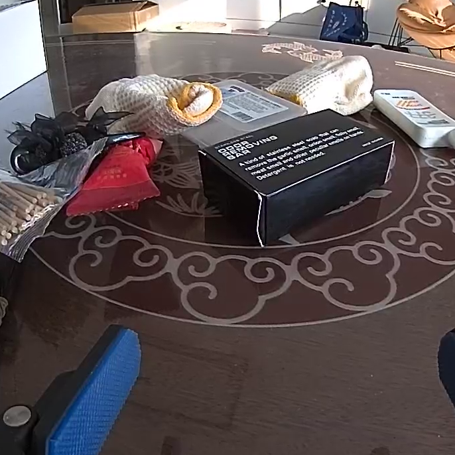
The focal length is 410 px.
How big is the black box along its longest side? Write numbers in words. Eleven centimetres
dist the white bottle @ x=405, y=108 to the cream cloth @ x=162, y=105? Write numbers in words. Twenty-one centimetres
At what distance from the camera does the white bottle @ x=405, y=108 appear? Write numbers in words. Thirty-three centimetres
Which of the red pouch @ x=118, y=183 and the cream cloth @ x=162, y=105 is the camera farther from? The cream cloth
